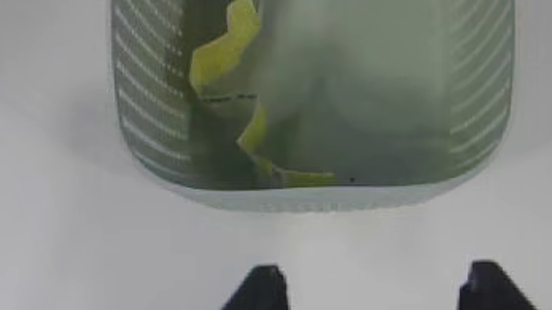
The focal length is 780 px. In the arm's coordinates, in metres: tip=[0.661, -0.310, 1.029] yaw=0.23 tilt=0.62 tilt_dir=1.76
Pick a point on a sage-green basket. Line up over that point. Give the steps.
Sage-green basket: pixel (479, 10)
Where the gripper would land: (346, 282)
Gap right in the image ~ 0.060 m
Gap up in the image ~ 0.119 m
Image right, in the arm's axes = (cos(yaw), sin(yaw)) = (cos(0.23), sin(0.23)) = (0.974, 0.228)
Image up, in the arm's axes = (-sin(yaw), cos(yaw)) = (-0.228, 0.974)
Move = gap right * image right + gap up * image up = 0.060 * (0.974, 0.228) + 0.119 * (-0.228, 0.974) = (0.031, 0.130) m
Goal = tip + move = (0.661, -0.310) + (0.031, 0.130) = (0.692, -0.180) m
Length of the move = sqrt(0.031**2 + 0.130**2) = 0.134 m
Lined up already (within 0.02 m)? 0.134 >= 0.02, so no
